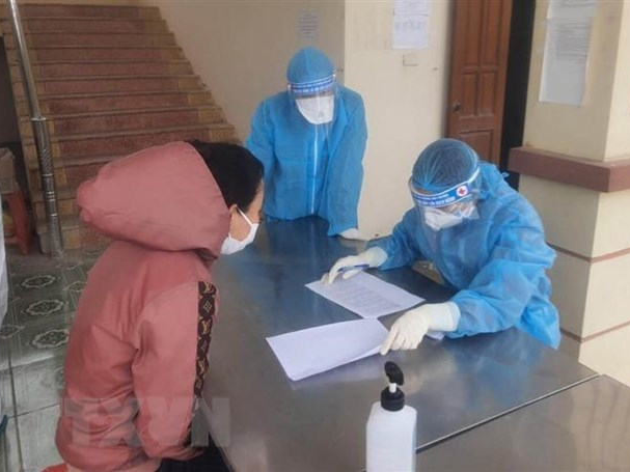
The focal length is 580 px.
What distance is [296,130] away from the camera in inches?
79.2

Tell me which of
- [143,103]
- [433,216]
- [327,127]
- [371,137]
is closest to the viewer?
[433,216]

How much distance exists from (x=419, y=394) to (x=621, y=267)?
103 cm

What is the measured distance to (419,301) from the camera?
1361 millimetres

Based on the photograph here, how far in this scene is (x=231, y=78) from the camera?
424 cm

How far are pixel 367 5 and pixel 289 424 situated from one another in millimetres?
2629

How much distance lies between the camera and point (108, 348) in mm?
960

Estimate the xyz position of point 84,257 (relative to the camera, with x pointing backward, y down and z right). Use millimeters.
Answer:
(-3510, 132, -1398)

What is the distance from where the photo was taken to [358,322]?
1.26 m

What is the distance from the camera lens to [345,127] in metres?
2.04

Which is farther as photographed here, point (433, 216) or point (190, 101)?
point (190, 101)

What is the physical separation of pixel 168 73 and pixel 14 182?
168 centimetres

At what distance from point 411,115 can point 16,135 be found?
3711 millimetres

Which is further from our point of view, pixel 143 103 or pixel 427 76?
pixel 143 103

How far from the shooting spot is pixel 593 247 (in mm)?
1631

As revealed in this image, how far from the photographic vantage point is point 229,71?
4249 millimetres

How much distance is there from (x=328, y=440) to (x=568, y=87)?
1285 mm

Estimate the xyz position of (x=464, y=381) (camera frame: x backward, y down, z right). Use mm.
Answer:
(-1036, 261, 269)

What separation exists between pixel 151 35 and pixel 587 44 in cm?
427

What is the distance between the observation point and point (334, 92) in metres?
2.04

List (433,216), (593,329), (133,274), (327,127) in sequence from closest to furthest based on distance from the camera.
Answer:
(133,274), (433,216), (593,329), (327,127)

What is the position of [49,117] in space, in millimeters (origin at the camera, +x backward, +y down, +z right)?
(-4051, -829, -1861)
